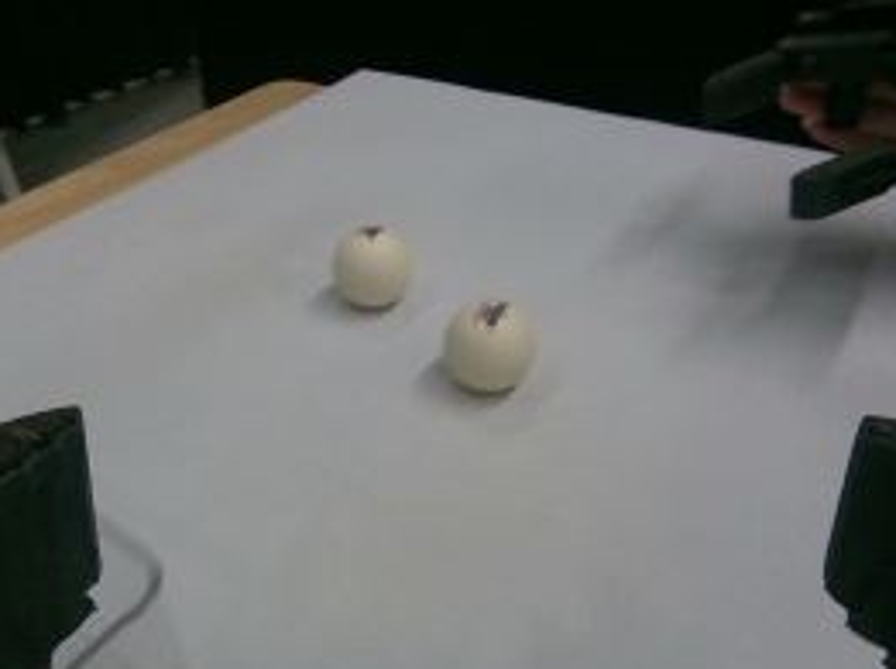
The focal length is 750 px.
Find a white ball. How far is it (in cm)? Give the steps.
Location: (489, 337)
Endpoints: (444, 344), (537, 344)
Apparent size = 537 − 444 = 93 px
Real size ≈ 3.9 cm
Distance = focal length × real size ÷ apparent size = 750 × 3.9 ÷ 93 = 31.5 cm
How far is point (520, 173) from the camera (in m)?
0.504
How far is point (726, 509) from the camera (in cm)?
28.0
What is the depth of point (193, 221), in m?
0.463
